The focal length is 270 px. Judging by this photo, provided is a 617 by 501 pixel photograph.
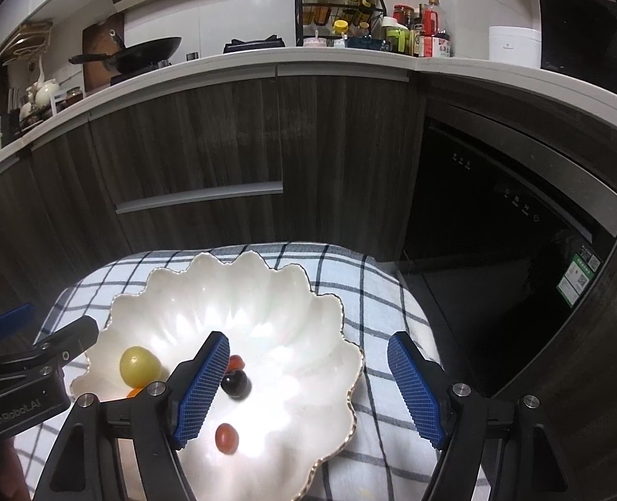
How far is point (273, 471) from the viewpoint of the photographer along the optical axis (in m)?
0.160

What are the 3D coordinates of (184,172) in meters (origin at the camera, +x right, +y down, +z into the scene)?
(-0.366, -0.233, 0.704)

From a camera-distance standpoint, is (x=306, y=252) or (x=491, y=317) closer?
(x=306, y=252)

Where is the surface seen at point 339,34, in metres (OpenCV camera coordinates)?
(0.112, -0.796, 0.736)

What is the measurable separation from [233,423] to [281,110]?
2.236 ft

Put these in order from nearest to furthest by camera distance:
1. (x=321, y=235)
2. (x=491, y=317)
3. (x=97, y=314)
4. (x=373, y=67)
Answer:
(x=97, y=314) → (x=491, y=317) → (x=373, y=67) → (x=321, y=235)

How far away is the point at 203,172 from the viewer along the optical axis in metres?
0.713

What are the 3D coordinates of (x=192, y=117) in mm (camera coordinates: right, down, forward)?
(-312, -364, 609)

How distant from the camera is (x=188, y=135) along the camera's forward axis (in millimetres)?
639

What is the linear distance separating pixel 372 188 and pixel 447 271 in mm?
342

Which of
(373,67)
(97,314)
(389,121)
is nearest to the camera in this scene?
(97,314)

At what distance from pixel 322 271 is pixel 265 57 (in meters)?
0.538

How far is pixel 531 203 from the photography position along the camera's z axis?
0.313 m

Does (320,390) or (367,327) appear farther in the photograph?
(367,327)

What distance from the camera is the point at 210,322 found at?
29.8 cm

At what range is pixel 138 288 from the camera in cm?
35.3

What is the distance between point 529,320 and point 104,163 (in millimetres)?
1137

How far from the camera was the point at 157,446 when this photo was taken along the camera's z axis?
0.154 feet

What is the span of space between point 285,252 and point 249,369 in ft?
0.656

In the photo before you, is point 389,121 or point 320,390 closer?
point 320,390

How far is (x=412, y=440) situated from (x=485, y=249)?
42.0cm

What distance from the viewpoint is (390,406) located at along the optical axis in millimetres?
216

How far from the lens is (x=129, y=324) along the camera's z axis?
0.254 meters
